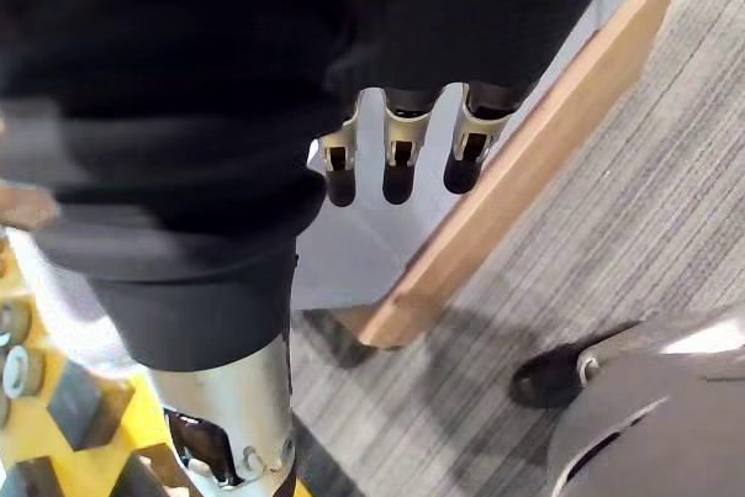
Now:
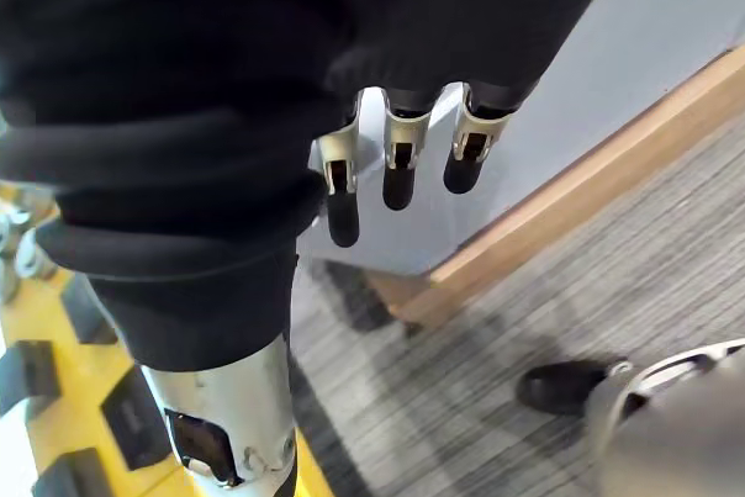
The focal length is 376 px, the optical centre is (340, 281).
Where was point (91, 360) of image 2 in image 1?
[89, 466]
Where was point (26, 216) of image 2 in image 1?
[6, 337]
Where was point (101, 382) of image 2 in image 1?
[102, 487]
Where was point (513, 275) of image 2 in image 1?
[473, 278]
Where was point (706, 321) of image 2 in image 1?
[659, 276]
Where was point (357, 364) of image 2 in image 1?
[352, 400]
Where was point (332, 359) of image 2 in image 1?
[327, 402]
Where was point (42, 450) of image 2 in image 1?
out of view
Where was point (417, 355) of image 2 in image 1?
[405, 378]
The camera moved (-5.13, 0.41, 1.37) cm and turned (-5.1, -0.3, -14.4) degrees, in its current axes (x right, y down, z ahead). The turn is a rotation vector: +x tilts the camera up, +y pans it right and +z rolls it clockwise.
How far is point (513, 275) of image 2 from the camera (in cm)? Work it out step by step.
In image 1: (473, 278)
Lens distortion: small
With the camera's turn undone = (473, 278) rotated by (5.1, 0.3, 14.4) degrees = (476, 278)
Parallax in x = 476 − 513 = -37 px
Pixels from centre = 476 − 340 = 136 px
Depth = (focal length × move right − pixels from centre × move ahead) / parallax = (376 × (-5.13) − 136 × 1.37) / (-37) = (-1928.88 − 186.32) / (-37) = -2115.2 / (-37) = 57.2 cm
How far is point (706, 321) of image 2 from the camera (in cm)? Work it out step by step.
In image 1: (659, 276)
Lens distortion: small
With the camera's turn undone = (659, 276) rotated by (5.1, 0.3, 14.4) degrees = (656, 323)
Parallax in x = 656 − 706 = -50 px
Pixels from centre = 656 − 340 = 316 px
Depth = (focal length × move right − pixels from centre × move ahead) / parallax = (376 × (-5.13) − 316 × 1.37) / (-50) = (-1928.88 − 432.92) / (-50) = -2361.8 / (-50) = 47.2 cm
